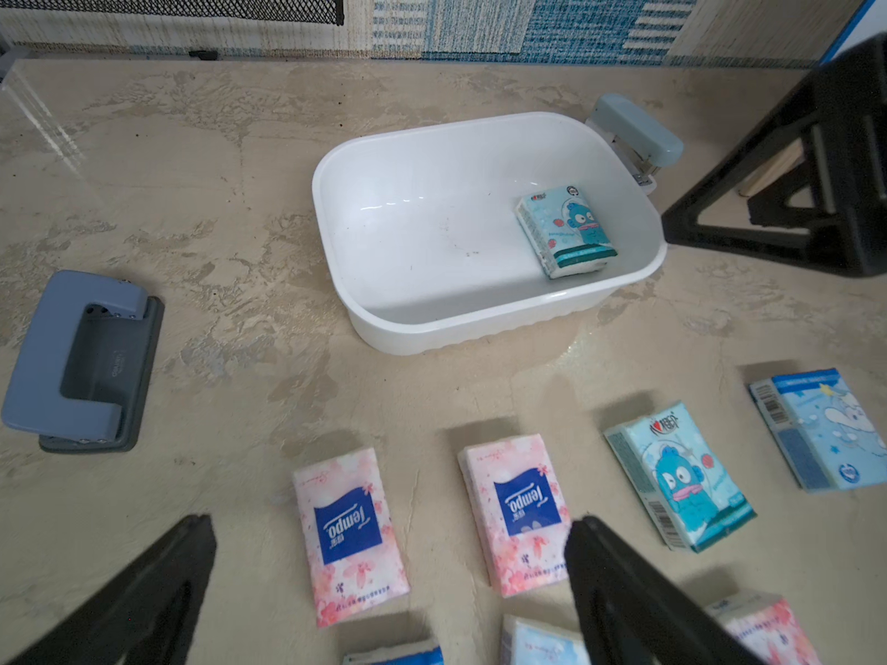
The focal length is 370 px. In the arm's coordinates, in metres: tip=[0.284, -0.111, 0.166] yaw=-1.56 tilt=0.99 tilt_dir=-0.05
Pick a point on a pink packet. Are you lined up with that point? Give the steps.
Pink packet: pixel (356, 564)
Spot straight below the gripper: (374, 542)
Offset right in the image: about -0.009 m
Offset up in the image: about -0.009 m
Image right, in the arm's axes = (cos(yaw), sin(yaw)) = (cos(-1.56), sin(-1.56)) = (0.011, -1.000)
Image up, in the arm's axes = (-sin(yaw), cos(yaw)) = (1.000, 0.011)
Move = offset right * image right + offset up * image up = -0.009 * (0.011, -1.000) + (-0.009) * (1.000, 0.011) = (-0.009, 0.009) m
Target = tip + move = (0.284, -0.111) + (-0.009, 0.009) = (0.275, -0.102) m
Length of the move = sqrt((-0.009)^2 + 0.009^2) = 0.013 m
Lined up (within 0.02 m)? 0.013 < 0.02, so yes
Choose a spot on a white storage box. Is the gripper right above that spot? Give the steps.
White storage box: pixel (434, 264)
Spot straight below the gripper: (374, 542)
Offset right in the image: about 0.047 m
Offset up in the image: about 0.192 m
Image right, in the arm's axes = (cos(yaw), sin(yaw)) = (cos(-1.56), sin(-1.56)) = (0.011, -1.000)
Image up, in the arm's axes = (-sin(yaw), cos(yaw)) = (1.000, 0.011)
Move = offset right * image right + offset up * image up = 0.047 * (0.011, -1.000) + 0.192 * (1.000, 0.011) = (0.193, -0.045) m
Target = tip + move = (0.284, -0.111) + (0.193, -0.045) = (0.477, -0.156) m
Length of the move = sqrt(0.193^2 + (-0.045)^2) = 0.198 m
Lined up (within 0.02 m)? 0.198 >= 0.02, so no
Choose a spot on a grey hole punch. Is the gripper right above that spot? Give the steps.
Grey hole punch: pixel (108, 312)
Spot straight below the gripper: (374, 542)
Offset right in the image: about -0.184 m
Offset up in the image: about 0.130 m
Image right, in the arm's axes = (cos(yaw), sin(yaw)) = (cos(-1.56), sin(-1.56)) = (0.011, -1.000)
Image up, in the arm's axes = (-sin(yaw), cos(yaw)) = (1.000, 0.011)
Move = offset right * image right + offset up * image up = -0.184 * (0.011, -1.000) + 0.130 * (1.000, 0.011) = (0.128, 0.185) m
Target = tip + move = (0.284, -0.111) + (0.128, 0.185) = (0.412, 0.074) m
Length of the move = sqrt(0.128^2 + 0.185^2) = 0.225 m
Lined up (within 0.02 m)? 0.225 >= 0.02, so no
